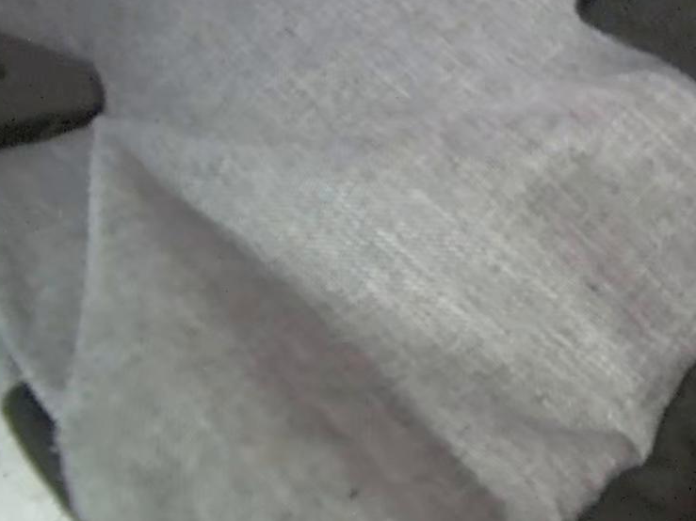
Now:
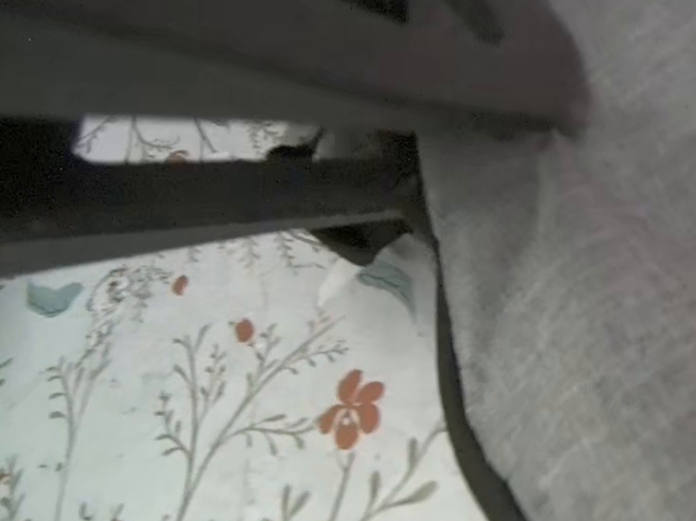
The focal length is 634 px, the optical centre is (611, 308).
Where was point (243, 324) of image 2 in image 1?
out of view
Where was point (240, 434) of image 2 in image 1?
out of view
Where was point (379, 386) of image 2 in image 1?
out of view
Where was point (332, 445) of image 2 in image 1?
out of view
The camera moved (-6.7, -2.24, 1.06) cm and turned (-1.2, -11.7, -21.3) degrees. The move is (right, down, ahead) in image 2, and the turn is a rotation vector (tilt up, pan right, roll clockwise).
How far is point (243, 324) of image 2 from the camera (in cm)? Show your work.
Match in image 1: out of view, so can't triangulate
Depth by eye ≈ 19.3 cm
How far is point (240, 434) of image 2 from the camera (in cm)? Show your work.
Match in image 1: out of view, so can't triangulate
Depth by eye ≈ 17.3 cm
